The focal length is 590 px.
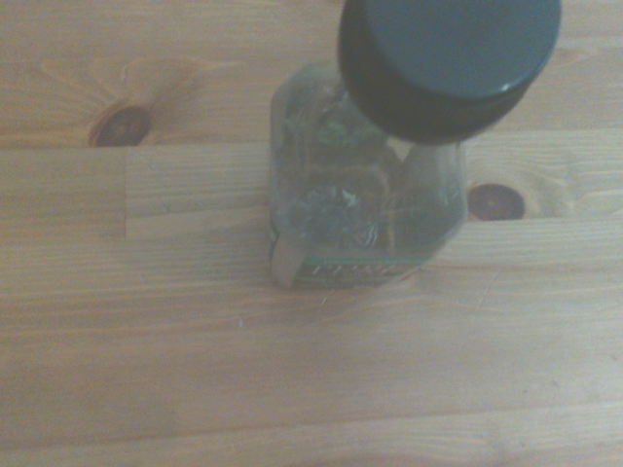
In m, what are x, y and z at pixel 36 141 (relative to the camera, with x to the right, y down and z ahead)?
(-0.133, -0.049, 0.291)

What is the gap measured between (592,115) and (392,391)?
180mm

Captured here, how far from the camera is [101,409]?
27.6 centimetres

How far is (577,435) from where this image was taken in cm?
28.7

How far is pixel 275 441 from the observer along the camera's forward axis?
27.9 centimetres

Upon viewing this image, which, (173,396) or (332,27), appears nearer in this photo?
(173,396)

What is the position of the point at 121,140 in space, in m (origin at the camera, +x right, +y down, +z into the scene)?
(-0.093, -0.050, 0.294)

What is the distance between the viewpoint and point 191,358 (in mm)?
283

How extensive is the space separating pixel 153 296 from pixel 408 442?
14.1cm

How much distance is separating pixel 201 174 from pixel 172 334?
8.1 cm

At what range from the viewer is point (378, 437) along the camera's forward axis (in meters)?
0.282

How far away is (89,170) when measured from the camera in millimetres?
294

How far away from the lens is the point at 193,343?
28.4 cm

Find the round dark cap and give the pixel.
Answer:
[449,63]

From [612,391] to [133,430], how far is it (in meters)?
0.231

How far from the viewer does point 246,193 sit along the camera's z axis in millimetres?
298
